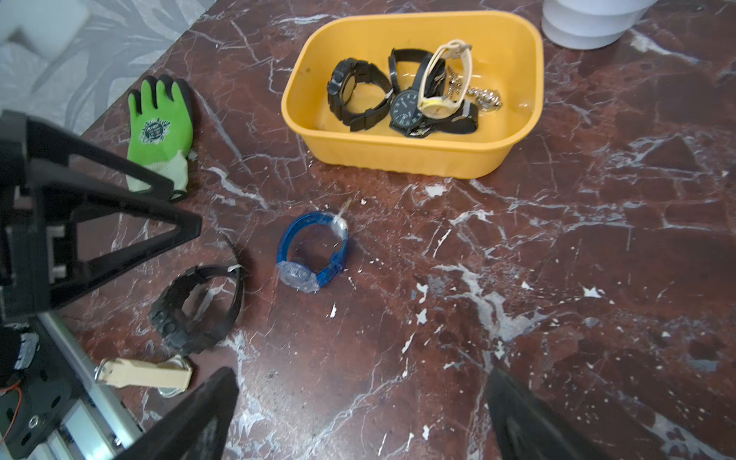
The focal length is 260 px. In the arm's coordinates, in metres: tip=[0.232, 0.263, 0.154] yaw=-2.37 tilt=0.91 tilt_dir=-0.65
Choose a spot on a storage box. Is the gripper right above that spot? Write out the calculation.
Storage box: pixel (398, 155)
Spot straight below the gripper: (392, 368)
Offset right in the picture ≈ 0.016 m
Offset up in the picture ≈ 0.174 m
Picture right, in the arm's axes = (cos(yaw), sin(yaw)) = (cos(-2.37), sin(-2.37)) = (-0.717, -0.697)
Picture up, in the arm's axes = (-sin(yaw), cos(yaw)) = (0.697, -0.717)
Move = offset right × picture right + offset up × picture up = 0.016 × (-0.717, -0.697) + 0.174 × (0.697, -0.717) = (0.110, -0.136) m
Target = tip + move = (0.232, 0.263) + (0.110, -0.136) = (0.342, 0.127) m
Length of the move = √(0.110² + (-0.136)²) = 0.175 m
Lined up (within 0.02 m)? 0.175 ≥ 0.02, so no
